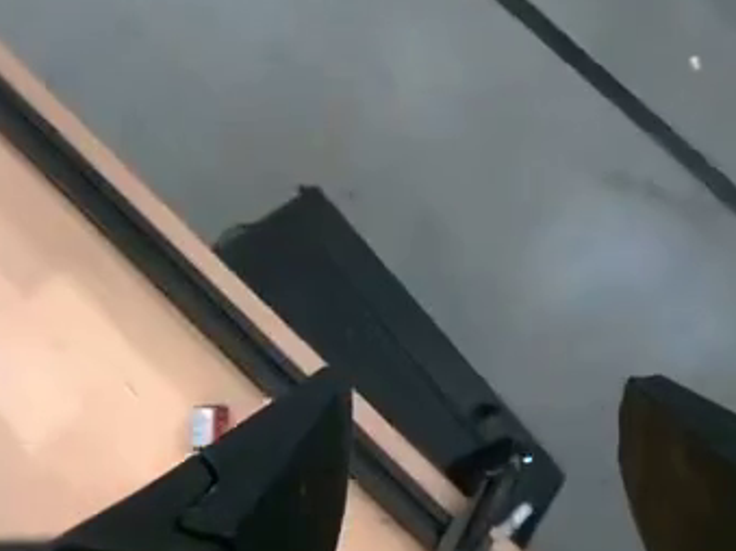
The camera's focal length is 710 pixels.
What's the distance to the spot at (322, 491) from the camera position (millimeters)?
Maybe 86 millimeters.
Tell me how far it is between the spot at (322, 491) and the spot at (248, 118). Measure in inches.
Roughly 55.4 inches.
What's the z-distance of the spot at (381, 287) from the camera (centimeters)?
Roughly 82.2 centimeters from the viewpoint.
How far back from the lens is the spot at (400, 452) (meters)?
0.395 meters, roughly.
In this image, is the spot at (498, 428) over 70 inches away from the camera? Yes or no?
No.
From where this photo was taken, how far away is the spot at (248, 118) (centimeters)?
Maybe 143.2 centimeters.
